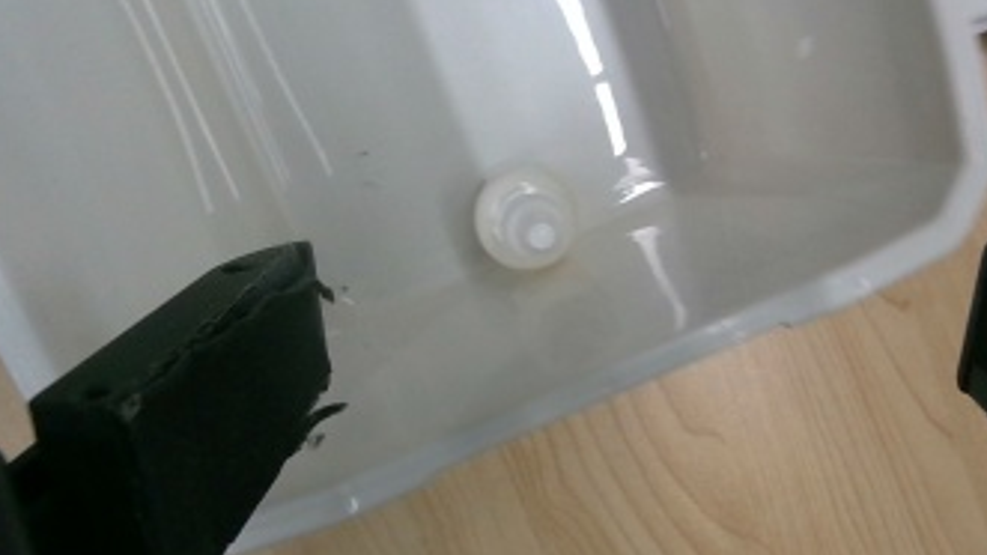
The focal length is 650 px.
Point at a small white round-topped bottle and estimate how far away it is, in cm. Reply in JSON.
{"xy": [526, 222], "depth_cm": 23.4}
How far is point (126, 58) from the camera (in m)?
0.207
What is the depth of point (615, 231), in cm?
23.6
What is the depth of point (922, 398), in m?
0.277
